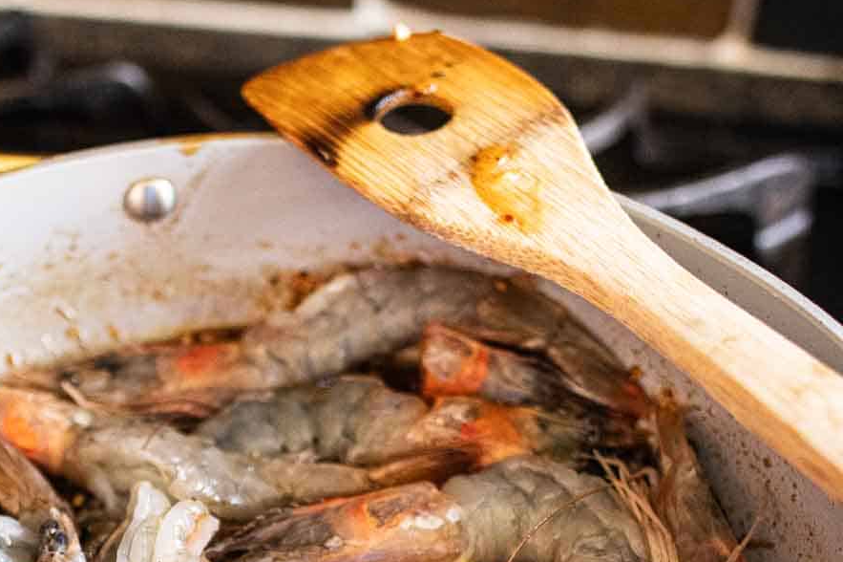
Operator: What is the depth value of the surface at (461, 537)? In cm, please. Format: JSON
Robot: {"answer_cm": 57.9}
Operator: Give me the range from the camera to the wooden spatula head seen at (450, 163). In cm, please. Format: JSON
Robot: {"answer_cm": 57.6}
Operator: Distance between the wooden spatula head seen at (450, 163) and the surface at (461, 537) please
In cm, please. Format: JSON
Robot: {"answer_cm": 9.2}
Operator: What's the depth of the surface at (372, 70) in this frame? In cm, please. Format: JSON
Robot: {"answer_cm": 59.9}
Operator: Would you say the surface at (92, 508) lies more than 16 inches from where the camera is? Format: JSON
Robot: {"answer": true}
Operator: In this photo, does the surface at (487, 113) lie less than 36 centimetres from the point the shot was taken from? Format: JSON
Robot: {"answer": false}
